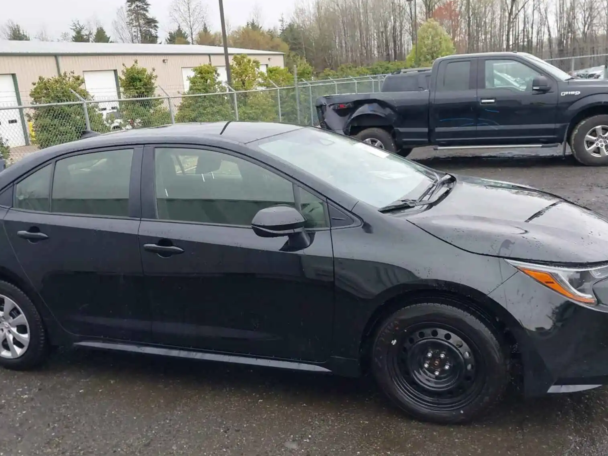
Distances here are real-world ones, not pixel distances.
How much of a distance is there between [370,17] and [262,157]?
6420 centimetres

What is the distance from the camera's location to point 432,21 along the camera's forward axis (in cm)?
4672

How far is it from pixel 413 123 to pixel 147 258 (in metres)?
8.03

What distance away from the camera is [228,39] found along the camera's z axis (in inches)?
2561

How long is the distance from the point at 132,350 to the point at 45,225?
39.0 inches

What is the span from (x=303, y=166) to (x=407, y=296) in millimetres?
996

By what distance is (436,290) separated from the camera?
2961mm

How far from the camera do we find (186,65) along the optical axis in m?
41.3

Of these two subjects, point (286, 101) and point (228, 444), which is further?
point (286, 101)

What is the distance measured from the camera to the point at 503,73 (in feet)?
33.1

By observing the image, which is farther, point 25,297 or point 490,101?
point 490,101

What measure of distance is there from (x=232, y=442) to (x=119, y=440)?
64 cm

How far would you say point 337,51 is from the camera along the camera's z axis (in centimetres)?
6361

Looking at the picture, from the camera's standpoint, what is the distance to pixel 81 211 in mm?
3734

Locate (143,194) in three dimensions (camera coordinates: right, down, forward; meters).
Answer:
(-0.99, -0.20, 3.58)

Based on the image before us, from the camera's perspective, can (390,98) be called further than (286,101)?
No

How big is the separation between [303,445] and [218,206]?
1412 mm

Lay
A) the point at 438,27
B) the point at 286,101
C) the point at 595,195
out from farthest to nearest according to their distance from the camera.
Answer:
the point at 438,27 → the point at 286,101 → the point at 595,195

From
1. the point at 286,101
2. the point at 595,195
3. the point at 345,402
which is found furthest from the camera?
the point at 286,101

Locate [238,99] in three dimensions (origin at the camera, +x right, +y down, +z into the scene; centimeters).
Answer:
(-187, -366, 1657)

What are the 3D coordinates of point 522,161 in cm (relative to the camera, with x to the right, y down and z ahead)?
(416, -126, 1119)

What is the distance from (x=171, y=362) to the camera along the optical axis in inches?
160

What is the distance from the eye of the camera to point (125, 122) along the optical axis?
13.1m
